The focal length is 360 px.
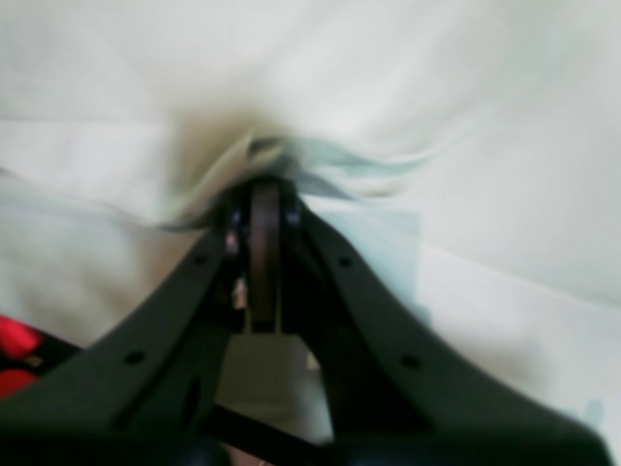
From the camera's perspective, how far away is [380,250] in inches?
4.72

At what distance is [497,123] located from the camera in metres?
0.105

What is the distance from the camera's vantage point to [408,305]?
0.122 m

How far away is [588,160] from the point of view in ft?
0.338

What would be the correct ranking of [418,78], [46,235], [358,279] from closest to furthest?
[358,279] < [418,78] < [46,235]

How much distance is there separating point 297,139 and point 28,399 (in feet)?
0.307

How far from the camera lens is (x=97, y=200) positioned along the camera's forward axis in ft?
0.439

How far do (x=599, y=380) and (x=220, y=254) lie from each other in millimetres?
120

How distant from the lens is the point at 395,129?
109 mm

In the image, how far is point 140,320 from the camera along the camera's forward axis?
6.4 centimetres

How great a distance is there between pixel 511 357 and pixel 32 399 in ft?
0.418

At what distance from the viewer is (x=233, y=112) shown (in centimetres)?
11.8

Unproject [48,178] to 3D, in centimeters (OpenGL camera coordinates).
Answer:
(-10.8, 2.3, -13.4)

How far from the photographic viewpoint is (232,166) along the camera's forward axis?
0.116m

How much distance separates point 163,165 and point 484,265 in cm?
11.2

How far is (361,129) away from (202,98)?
56mm

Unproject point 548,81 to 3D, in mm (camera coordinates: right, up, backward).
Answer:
(62, 40, -100)

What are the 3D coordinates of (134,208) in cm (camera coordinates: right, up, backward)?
(-6.8, 1.0, -12.9)

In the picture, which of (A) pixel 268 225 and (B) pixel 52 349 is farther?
(B) pixel 52 349

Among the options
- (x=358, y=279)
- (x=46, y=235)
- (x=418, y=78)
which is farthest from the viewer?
(x=46, y=235)

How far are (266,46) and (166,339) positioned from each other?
0.093 m

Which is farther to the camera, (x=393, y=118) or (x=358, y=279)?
(x=393, y=118)

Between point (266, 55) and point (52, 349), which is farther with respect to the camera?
point (52, 349)
